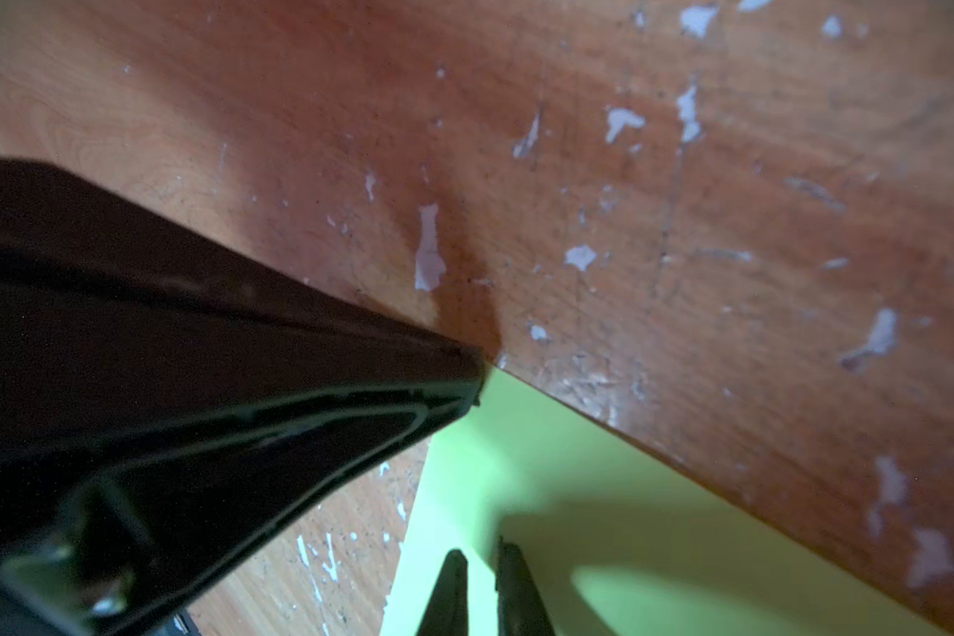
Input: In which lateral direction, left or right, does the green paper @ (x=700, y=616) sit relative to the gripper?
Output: right
